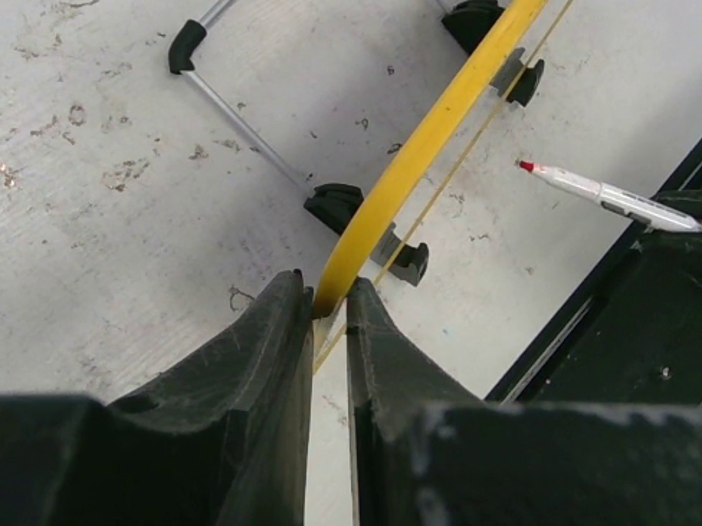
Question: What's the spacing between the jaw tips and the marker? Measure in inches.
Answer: around 6 inches

